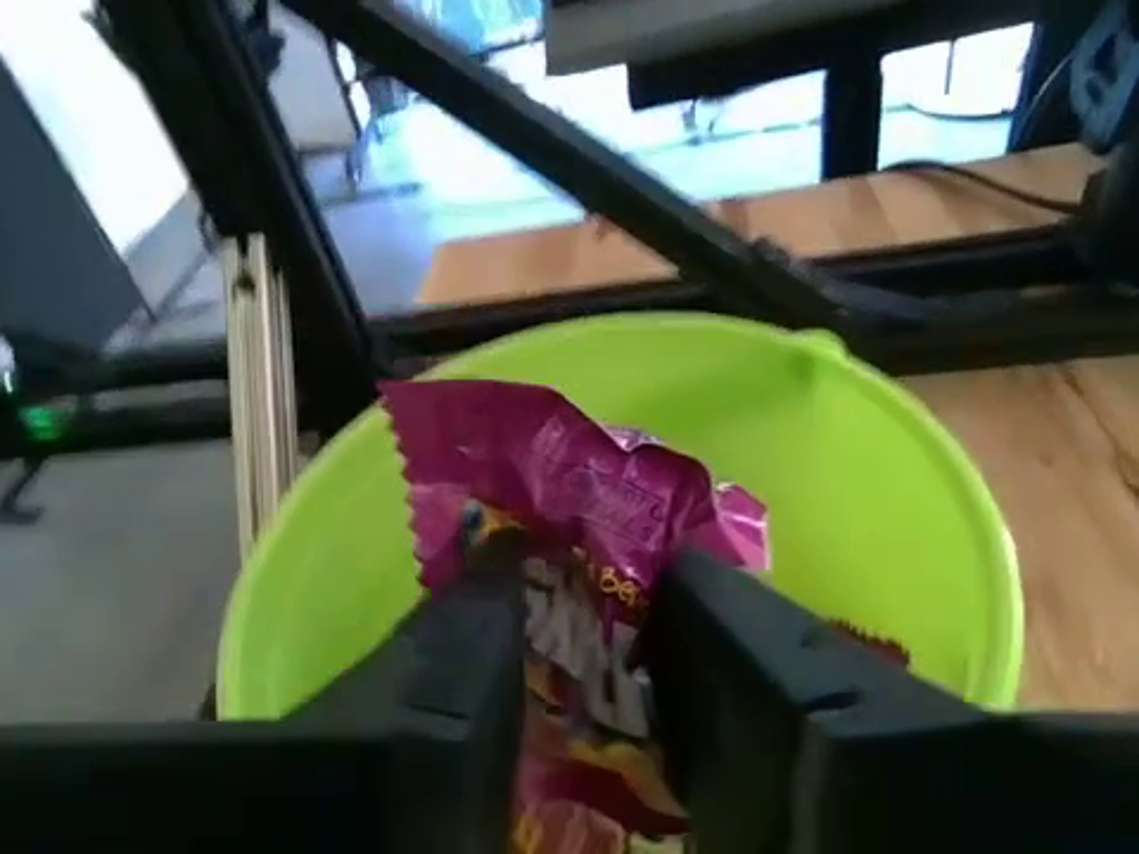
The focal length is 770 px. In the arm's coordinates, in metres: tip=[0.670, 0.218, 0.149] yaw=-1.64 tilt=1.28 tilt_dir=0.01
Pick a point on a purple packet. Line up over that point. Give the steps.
Purple packet: pixel (565, 513)
Where the gripper would land: (597, 560)
Gap right in the image ≈ -0.002 m
Gap up in the image ≈ -0.006 m (measured parallel to the ground, though from here the point appears above the landing spot)
Image right, in the arm's axes = (cos(yaw), sin(yaw)) = (cos(-1.64), sin(-1.64)) = (-0.069, -0.998)
Image up, in the arm's axes = (-sin(yaw), cos(yaw)) = (0.998, -0.069)
Move = gap right × image right + gap up × image up = -0.002 × (-0.069, -0.998) + (-0.006) × (0.998, -0.069) = (-0.006, 0.002) m
Goal = tip + move = (0.670, 0.218) + (-0.006, 0.002) = (0.664, 0.220) m
Length of the move = √((-0.006)² + 0.002²) = 0.006 m
Lined up before moving (within 0.02 m)? 0.006 < 0.02, so yes
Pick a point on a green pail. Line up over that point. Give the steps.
Green pail: pixel (888, 451)
Where the gripper would land: (597, 560)
Gap right in the image ≈ 0.060 m
Gap up in the image ≈ 0.052 m
Image right, in the arm's axes = (cos(yaw), sin(yaw)) = (cos(-1.64), sin(-1.64)) = (-0.069, -0.998)
Image up, in the arm's axes = (-sin(yaw), cos(yaw)) = (0.998, -0.069)
Move = gap right × image right + gap up × image up = 0.060 × (-0.069, -0.998) + 0.052 × (0.998, -0.069) = (0.048, -0.063) m
Goal = tip + move = (0.670, 0.218) + (0.048, -0.063) = (0.718, 0.155) m
Length of the move = √(0.048² + (-0.063)²) = 0.079 m
Lined up before moving (within 0.02 m)? 0.079 ≥ 0.02, so no
